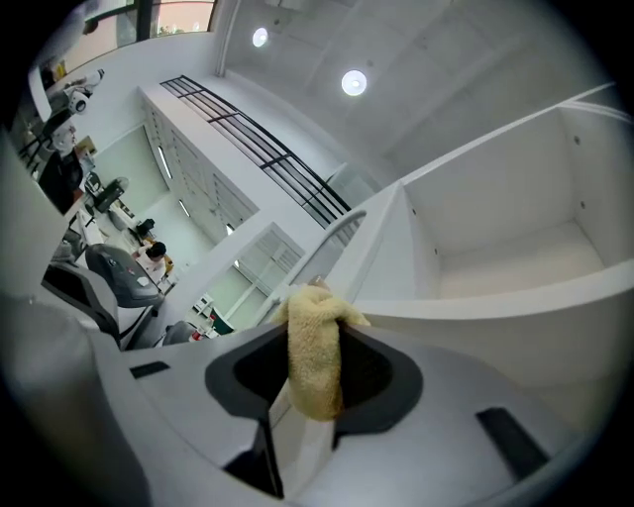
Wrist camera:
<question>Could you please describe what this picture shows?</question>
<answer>A wide-angle view shows a gripper holding a fuzzy yellowish cloth beside an open white compartment, with a bright office, chairs and a seated person in the background.</answer>
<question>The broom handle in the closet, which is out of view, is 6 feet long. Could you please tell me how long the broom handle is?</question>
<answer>6 feet long.</answer>
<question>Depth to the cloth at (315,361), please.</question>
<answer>About 8.3cm</answer>
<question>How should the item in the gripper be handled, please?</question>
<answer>It looks soft, so a gentle but secure grip should hold it without it slipping.</answer>
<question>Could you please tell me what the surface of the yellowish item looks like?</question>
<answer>It has a fuzzy, towel-like texture.</answer>
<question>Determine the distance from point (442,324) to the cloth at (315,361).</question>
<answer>About 8.4cm</answer>
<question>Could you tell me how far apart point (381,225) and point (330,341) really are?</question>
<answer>About 17.5cm</answer>
